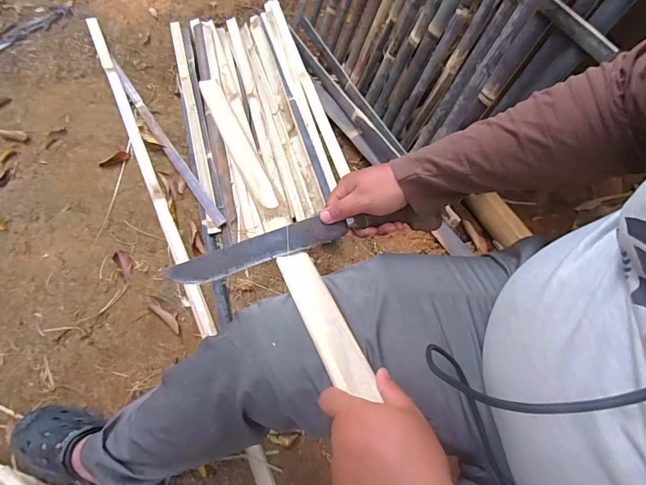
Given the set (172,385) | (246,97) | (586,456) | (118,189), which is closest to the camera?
(586,456)

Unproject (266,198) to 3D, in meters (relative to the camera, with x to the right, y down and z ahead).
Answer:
(-0.082, -0.064, 0.575)

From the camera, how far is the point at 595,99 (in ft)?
1.270

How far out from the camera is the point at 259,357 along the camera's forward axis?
42.8 cm

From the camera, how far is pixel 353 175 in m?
0.497

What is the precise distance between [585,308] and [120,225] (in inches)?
39.01

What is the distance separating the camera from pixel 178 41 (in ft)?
4.361

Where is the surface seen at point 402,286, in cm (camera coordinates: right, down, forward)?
(9.0, 5.0, 44.6)

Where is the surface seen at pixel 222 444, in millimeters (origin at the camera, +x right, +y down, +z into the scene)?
(-139, 278, 541)

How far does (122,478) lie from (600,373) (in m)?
0.686

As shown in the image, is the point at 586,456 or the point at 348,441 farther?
the point at 348,441

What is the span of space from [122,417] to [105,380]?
211mm

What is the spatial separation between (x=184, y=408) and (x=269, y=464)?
1.060 ft

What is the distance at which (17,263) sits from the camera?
0.935 metres

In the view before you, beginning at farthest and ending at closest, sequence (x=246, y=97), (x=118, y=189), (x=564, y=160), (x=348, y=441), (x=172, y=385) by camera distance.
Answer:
(x=246, y=97)
(x=118, y=189)
(x=172, y=385)
(x=564, y=160)
(x=348, y=441)

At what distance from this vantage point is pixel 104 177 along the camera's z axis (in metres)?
1.041

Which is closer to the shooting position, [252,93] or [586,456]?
[586,456]

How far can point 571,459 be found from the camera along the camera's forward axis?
28.6 centimetres

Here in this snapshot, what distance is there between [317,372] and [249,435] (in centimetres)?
16.8

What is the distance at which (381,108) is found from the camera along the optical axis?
1.069m

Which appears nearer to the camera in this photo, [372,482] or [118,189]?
[372,482]

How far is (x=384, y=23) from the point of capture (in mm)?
1027

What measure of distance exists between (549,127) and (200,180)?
841 millimetres
